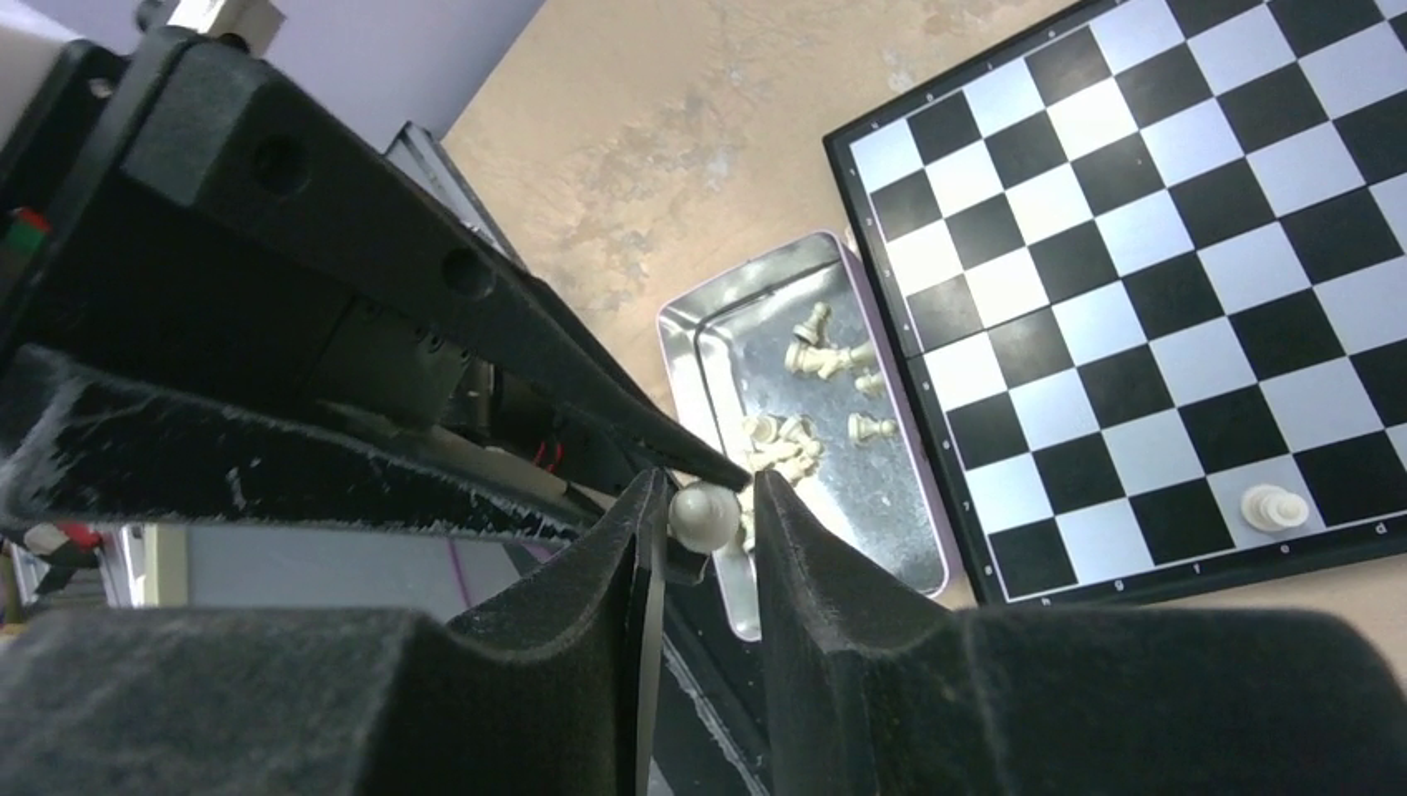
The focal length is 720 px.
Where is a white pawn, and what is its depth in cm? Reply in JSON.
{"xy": [701, 514], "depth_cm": 14.9}
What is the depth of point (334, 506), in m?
0.12
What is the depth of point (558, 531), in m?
0.15
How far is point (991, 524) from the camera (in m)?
0.34
